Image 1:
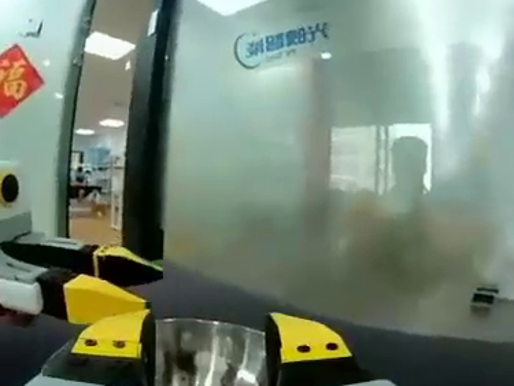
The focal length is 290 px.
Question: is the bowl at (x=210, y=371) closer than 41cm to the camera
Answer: Yep

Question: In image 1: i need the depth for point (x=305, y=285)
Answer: 55.8cm

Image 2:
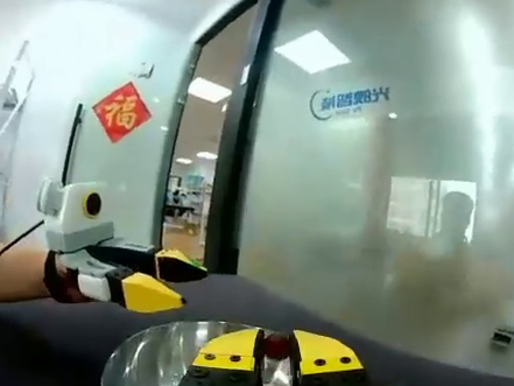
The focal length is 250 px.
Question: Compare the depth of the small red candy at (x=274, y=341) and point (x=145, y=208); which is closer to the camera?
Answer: The small red candy at (x=274, y=341)

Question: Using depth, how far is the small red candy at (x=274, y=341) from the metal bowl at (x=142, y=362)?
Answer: 15.5cm

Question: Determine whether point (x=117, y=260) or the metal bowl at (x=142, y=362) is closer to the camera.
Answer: The metal bowl at (x=142, y=362)

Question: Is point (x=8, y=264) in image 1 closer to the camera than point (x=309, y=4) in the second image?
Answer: Yep

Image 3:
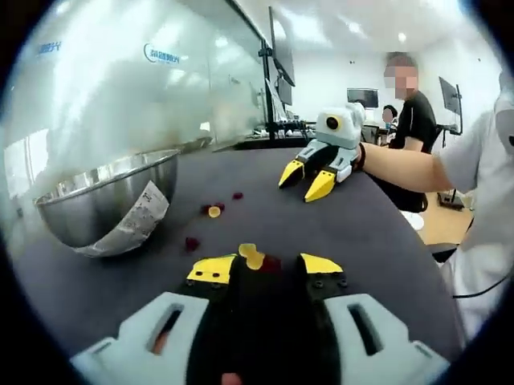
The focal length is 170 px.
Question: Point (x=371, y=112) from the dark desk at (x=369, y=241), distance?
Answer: 325.2cm

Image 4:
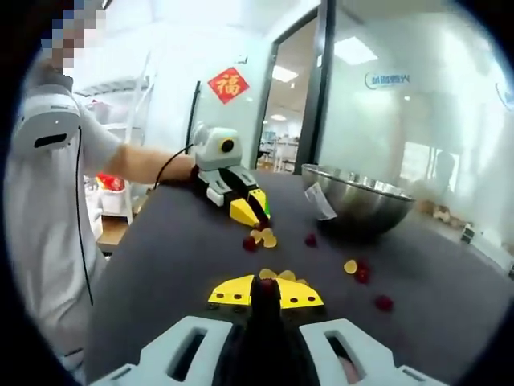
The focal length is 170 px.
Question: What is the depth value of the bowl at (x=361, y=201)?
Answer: 17.9cm

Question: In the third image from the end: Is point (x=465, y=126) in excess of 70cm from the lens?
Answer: Nope

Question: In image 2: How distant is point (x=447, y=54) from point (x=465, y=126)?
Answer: 18.6cm

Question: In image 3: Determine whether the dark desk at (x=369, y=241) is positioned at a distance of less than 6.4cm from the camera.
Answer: Nope

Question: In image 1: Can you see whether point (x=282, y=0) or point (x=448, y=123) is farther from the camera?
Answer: Point (x=282, y=0)

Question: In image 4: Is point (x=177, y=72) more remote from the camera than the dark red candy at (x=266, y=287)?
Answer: Yep

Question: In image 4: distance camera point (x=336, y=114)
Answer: 75.7cm

